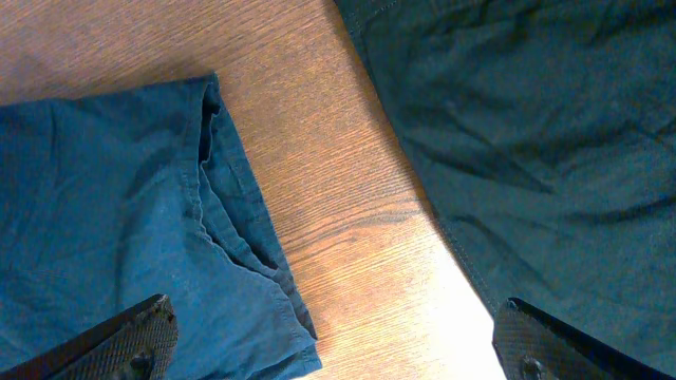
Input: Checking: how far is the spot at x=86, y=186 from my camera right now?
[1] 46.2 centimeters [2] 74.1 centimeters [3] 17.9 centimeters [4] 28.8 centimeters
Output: [4] 28.8 centimeters
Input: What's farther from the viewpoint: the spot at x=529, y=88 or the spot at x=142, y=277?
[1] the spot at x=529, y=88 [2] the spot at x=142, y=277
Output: [2] the spot at x=142, y=277
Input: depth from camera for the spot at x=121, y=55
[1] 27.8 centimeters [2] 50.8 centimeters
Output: [1] 27.8 centimeters
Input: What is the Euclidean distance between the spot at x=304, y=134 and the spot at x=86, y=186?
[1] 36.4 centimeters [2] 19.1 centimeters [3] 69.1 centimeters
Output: [2] 19.1 centimeters
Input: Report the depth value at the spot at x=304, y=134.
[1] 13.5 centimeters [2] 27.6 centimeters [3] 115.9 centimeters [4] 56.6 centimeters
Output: [2] 27.6 centimeters
